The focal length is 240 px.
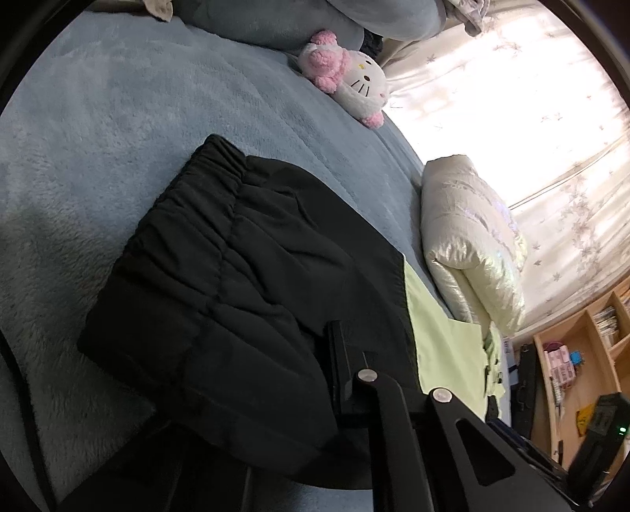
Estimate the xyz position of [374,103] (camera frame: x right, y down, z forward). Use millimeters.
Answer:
(117, -313, 376)

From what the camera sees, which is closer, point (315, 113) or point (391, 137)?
point (315, 113)

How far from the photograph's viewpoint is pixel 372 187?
0.256 metres

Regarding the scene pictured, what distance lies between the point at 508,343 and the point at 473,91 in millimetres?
1542

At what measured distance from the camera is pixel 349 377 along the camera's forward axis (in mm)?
77

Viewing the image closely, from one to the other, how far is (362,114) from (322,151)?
0.279 meters

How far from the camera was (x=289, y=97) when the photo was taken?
0.698 feet

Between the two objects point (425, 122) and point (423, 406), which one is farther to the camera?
point (425, 122)

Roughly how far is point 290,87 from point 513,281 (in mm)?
414

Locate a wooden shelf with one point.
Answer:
(583, 355)

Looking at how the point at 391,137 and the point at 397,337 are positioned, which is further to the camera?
the point at 391,137

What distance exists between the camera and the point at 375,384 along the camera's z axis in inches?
2.73

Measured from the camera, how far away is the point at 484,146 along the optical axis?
873 millimetres

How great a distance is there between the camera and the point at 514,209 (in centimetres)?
95.0

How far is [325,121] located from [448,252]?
227 mm

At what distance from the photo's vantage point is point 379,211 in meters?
0.237

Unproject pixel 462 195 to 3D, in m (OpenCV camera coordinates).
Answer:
(0.247, -0.120, 0.336)

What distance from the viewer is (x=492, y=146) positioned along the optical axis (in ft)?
2.797
